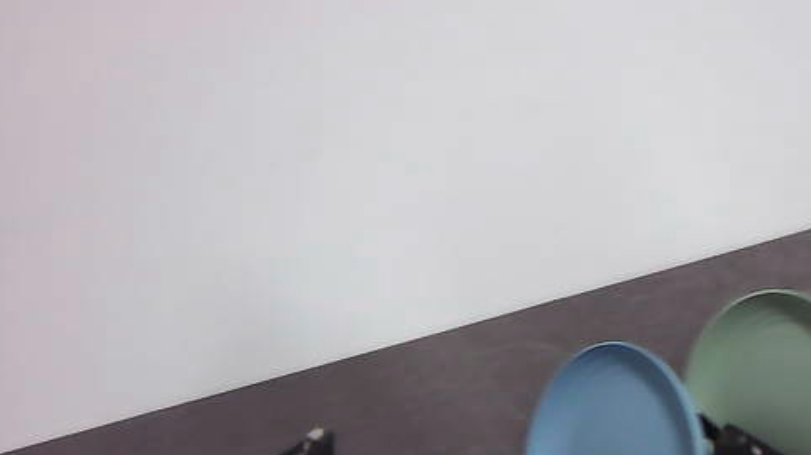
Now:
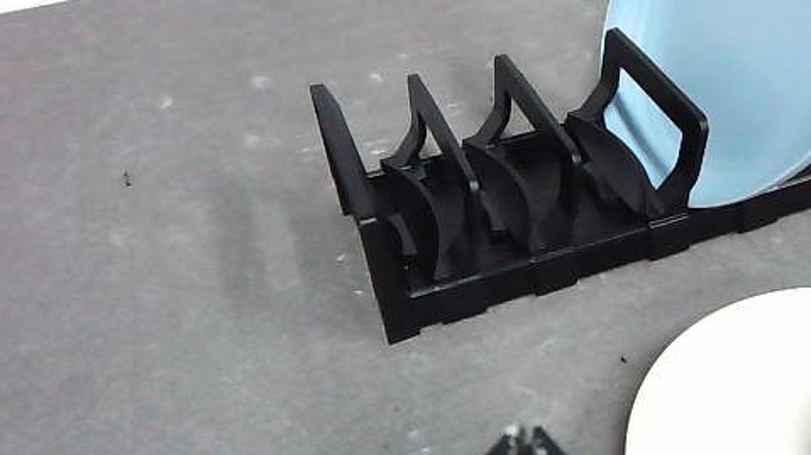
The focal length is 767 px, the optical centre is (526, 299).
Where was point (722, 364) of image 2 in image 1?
out of view
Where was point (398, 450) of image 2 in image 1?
out of view
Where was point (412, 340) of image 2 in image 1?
out of view
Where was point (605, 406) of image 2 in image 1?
out of view
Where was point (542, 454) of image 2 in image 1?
on the gripper
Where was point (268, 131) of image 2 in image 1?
out of view
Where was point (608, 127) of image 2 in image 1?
out of view
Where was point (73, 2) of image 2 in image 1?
[115, 425]
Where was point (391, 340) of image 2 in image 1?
out of view
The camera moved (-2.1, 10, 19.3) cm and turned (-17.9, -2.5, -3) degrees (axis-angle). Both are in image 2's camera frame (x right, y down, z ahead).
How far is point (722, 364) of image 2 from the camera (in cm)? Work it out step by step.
In image 1: out of view, so can't triangulate
Depth ≈ 35.3 cm
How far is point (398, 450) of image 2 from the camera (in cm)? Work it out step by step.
In image 1: out of view, so can't triangulate
Depth ≈ 33.9 cm
